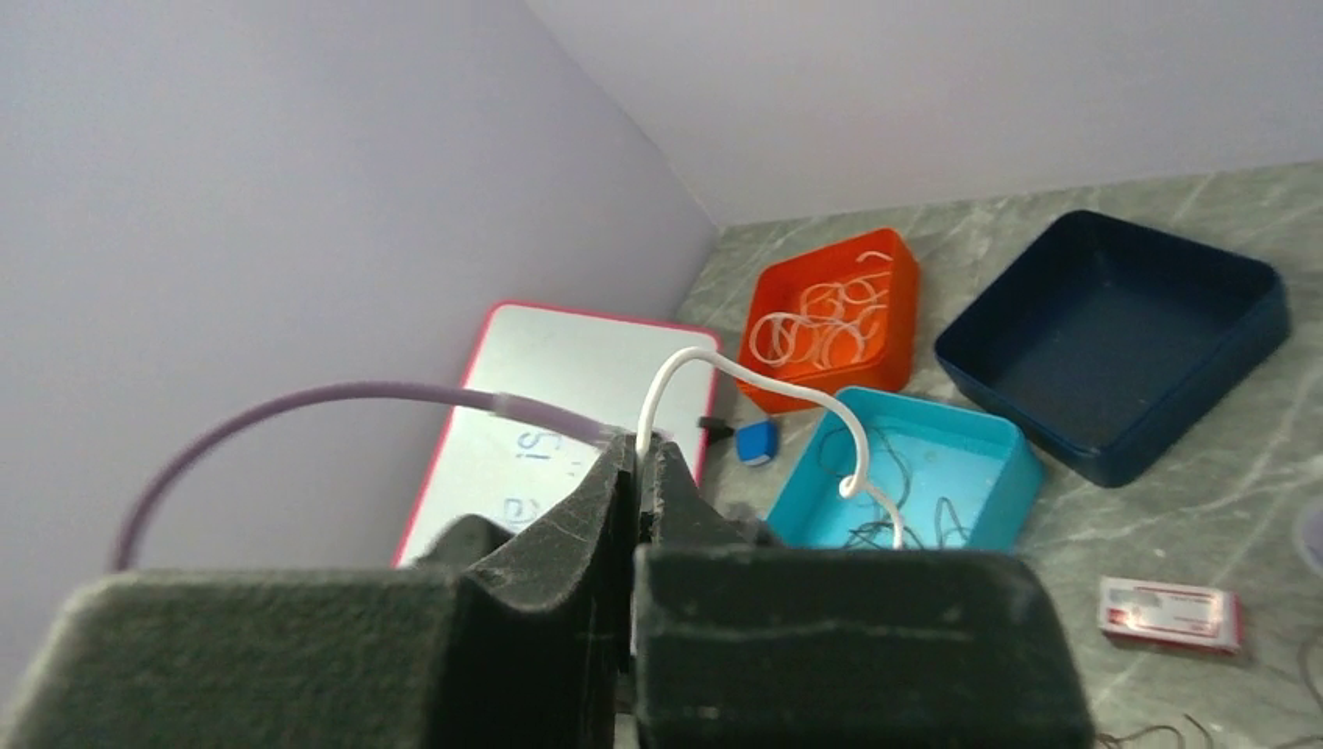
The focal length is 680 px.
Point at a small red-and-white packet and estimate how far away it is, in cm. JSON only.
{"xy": [1170, 612], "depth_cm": 42.4}
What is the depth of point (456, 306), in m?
0.840
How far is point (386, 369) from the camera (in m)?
0.793
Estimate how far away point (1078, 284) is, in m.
0.612
